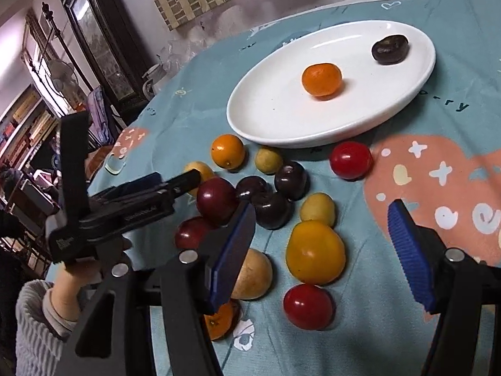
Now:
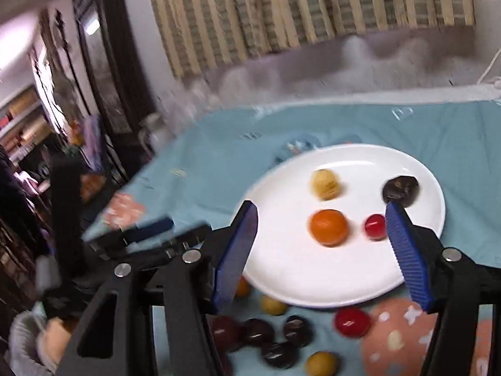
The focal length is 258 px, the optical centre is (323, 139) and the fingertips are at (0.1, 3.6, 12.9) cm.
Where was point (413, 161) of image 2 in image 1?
[401, 24]
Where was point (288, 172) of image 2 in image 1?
[282, 55]
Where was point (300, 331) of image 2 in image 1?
[294, 175]
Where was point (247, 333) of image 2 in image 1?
[238, 193]
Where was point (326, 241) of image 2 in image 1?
[320, 93]
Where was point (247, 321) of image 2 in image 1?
[239, 181]
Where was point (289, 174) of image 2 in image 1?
[282, 56]
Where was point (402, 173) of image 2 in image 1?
[391, 33]
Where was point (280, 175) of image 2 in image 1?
[274, 58]
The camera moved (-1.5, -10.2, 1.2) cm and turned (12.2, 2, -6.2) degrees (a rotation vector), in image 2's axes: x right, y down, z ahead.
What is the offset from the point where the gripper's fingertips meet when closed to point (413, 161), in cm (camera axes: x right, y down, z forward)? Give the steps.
Match in image 1: (401, 24)
Lens distortion: too large to triangulate
Depth by eye ≈ 33.0 cm
Right of the camera ≈ 12.1 cm
Down from the camera ≈ 2.9 cm
From the fingertips = (right, down, depth) - fingertips = (12.1, 2.9, 33.0) - (0.1, 3.6, 12.9) = (12.0, -0.7, 20.1) cm
If I closed now, would that point be between the fingertips? no
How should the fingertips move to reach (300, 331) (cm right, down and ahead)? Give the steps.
Match in image 1: (294, 175)
Lens distortion: too large to triangulate
Depth by eye ≈ 18.2 cm
Right of the camera ≈ -2.1 cm
Down from the camera ≈ 17.1 cm
From the fingertips = (right, down, depth) - fingertips = (-2.1, 17.1, 18.2) - (0.1, 3.6, 12.9) = (-2.2, 13.5, 5.3) cm
If I closed now, would that point be between the fingertips? no
